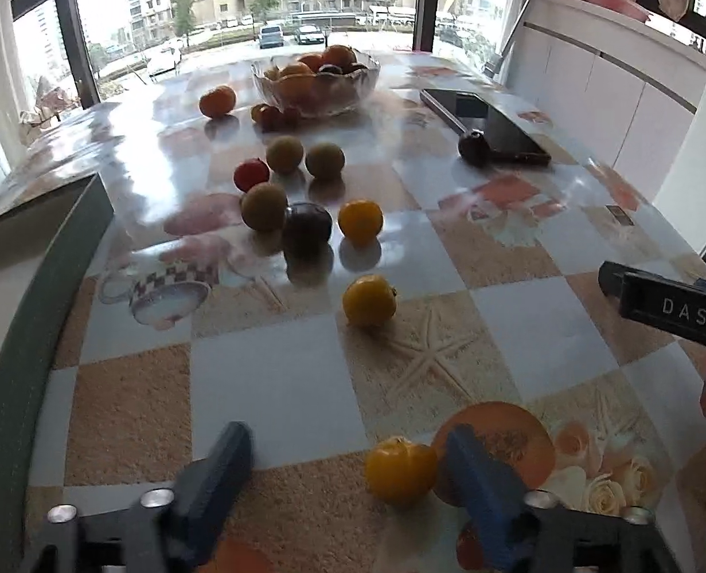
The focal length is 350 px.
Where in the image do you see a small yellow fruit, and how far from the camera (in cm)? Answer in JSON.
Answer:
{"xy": [400, 470], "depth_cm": 9.2}

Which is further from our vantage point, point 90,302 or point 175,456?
point 90,302

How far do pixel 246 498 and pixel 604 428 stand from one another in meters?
0.147

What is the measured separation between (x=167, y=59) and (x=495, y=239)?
346.3 centimetres

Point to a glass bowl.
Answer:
(369, 79)

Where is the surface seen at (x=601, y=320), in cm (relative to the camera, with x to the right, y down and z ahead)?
(13.2, 1.3, 15.4)

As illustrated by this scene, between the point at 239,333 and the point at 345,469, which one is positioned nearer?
the point at 345,469

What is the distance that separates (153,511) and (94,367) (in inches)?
4.17

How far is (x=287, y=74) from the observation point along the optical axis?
0.269 meters

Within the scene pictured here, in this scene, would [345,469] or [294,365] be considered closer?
[345,469]

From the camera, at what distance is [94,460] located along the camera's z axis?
102 mm

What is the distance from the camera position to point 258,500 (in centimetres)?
9.9

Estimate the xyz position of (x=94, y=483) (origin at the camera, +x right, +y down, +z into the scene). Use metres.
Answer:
(-0.103, 0.073, 0.095)

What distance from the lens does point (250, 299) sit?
15.7 centimetres

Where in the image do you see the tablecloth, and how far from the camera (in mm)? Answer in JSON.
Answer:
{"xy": [277, 362], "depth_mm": 136}

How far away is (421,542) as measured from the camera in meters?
0.090

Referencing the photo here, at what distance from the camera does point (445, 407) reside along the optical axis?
0.124 meters

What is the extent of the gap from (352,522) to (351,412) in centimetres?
4.0

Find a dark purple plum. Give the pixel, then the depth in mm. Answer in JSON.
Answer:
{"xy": [308, 228], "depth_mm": 167}

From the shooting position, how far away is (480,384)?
131mm

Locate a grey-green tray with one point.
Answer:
(10,380)

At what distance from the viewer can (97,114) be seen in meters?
0.415

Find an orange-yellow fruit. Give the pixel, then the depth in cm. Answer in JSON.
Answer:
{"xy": [359, 222], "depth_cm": 17.2}
